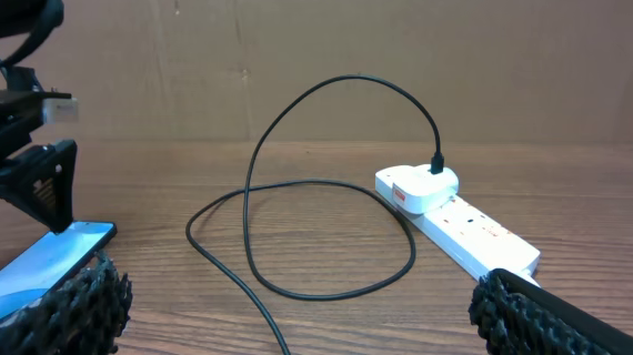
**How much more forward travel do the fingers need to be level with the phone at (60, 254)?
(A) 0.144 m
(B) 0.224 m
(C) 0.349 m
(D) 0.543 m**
B

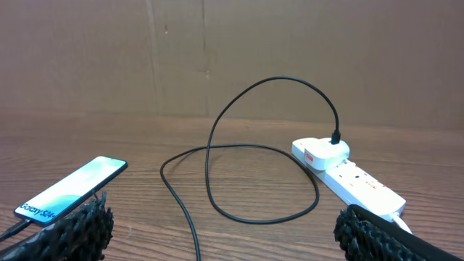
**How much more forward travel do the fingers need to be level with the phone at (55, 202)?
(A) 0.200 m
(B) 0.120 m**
A

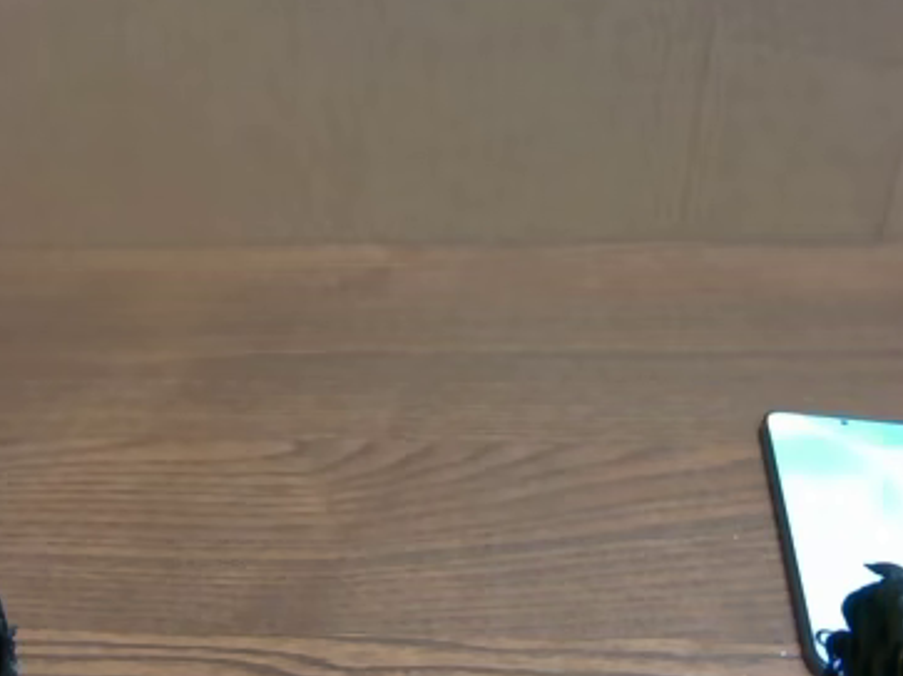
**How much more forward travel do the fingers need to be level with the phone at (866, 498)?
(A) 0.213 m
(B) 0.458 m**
A

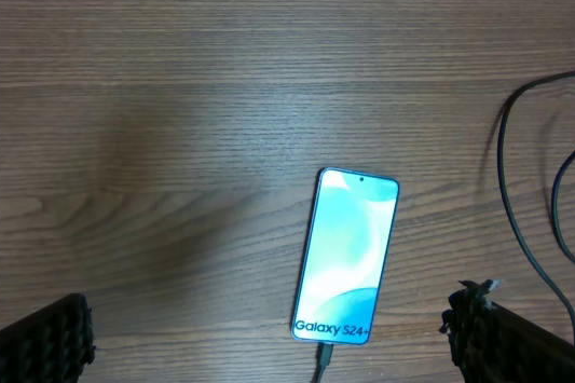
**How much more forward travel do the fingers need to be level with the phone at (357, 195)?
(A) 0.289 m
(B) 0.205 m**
B

